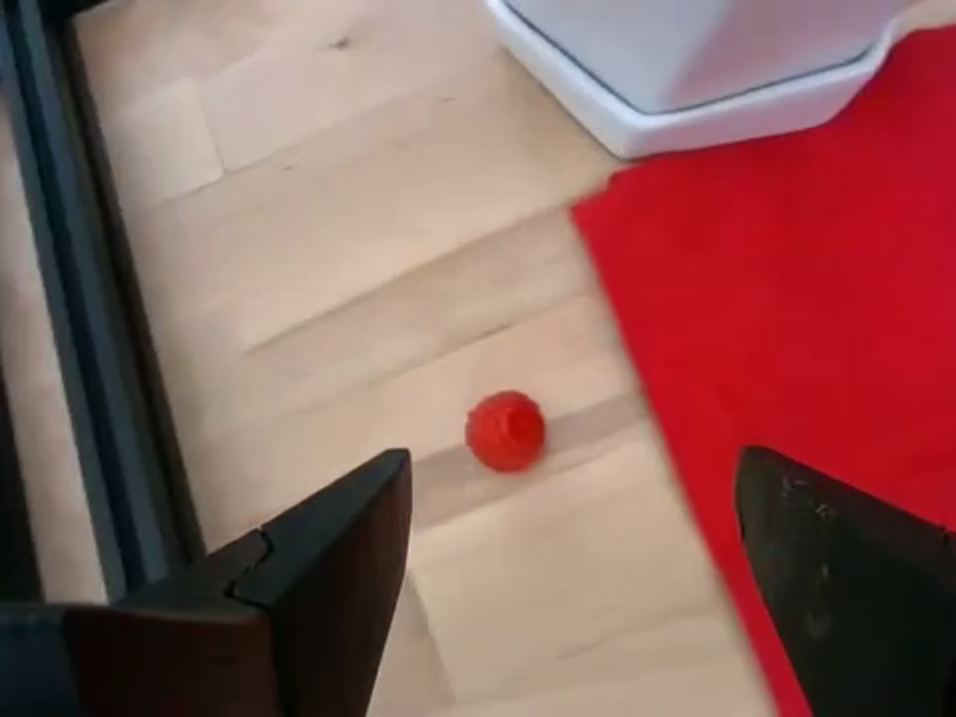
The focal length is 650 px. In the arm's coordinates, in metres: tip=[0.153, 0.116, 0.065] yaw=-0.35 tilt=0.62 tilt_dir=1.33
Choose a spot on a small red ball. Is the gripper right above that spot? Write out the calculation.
Small red ball: pixel (506, 431)
Going straight down, the gripper lands at: (556, 503)
Error right in the image ≈ -0.013 m
Error up in the image ≈ 0.018 m
Image right, in the arm's axes = (cos(yaw), sin(yaw)) = (cos(-0.35), sin(-0.35)) = (0.939, -0.343)
Image up, in the arm's axes = (-sin(yaw), cos(yaw)) = (0.343, 0.939)
Move = error right × image right + error up × image up = -0.013 × (0.939, -0.343) + 0.018 × (0.343, 0.939) = (-0.006, 0.021) m
Goal = tip + move = (0.153, 0.116) + (-0.006, 0.021) = (0.147, 0.137) m
Length of the move = √((-0.006)² + 0.021²) = 0.022 m
Lined up (within 0.02 m)? 0.022 ≥ 0.02, so no
